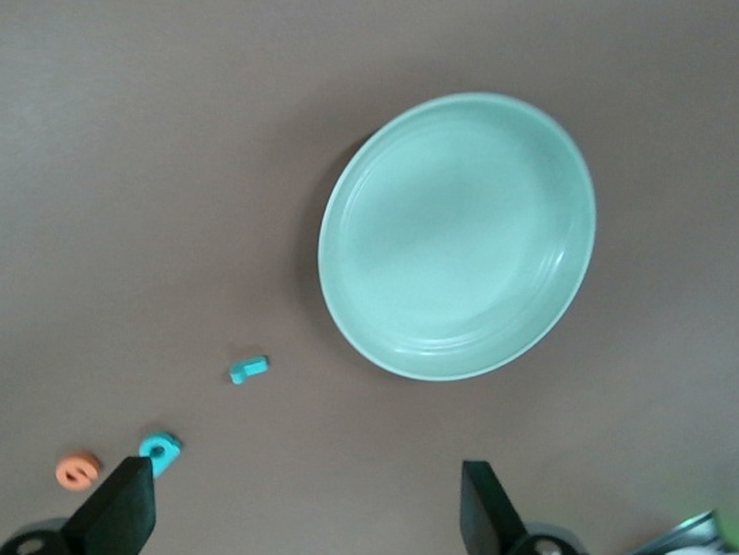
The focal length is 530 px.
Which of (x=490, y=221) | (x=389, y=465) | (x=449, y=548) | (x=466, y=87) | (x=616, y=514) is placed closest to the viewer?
(x=466, y=87)

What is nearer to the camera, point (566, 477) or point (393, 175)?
point (393, 175)

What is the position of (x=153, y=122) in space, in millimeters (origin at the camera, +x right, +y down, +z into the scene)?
(-130, -93, 310)

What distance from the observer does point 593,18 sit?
13.92 inches

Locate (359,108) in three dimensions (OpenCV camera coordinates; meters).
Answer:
(-0.007, -0.108, 0.336)

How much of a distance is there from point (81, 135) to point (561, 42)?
1.016 ft

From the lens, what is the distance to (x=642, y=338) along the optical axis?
0.45 meters

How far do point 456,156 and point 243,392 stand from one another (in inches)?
8.83

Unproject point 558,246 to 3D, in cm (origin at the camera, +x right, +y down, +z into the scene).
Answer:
(13.6, -2.3, 38.7)

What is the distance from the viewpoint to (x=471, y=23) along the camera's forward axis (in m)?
0.34

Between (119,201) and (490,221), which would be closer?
(119,201)

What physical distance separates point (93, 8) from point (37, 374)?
0.23 m

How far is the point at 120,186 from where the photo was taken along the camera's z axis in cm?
31.7

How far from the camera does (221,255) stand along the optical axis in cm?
34.6

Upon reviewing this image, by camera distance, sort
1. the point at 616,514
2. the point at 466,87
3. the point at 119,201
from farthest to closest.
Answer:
the point at 616,514 → the point at 466,87 → the point at 119,201

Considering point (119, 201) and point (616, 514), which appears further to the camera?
point (616, 514)

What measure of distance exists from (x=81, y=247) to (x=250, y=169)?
0.12 metres

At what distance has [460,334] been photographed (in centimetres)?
39.8

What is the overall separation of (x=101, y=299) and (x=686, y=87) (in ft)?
1.42

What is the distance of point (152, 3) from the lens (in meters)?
0.29

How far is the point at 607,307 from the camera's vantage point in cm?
43.2

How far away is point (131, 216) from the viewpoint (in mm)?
324

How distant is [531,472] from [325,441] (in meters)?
0.19
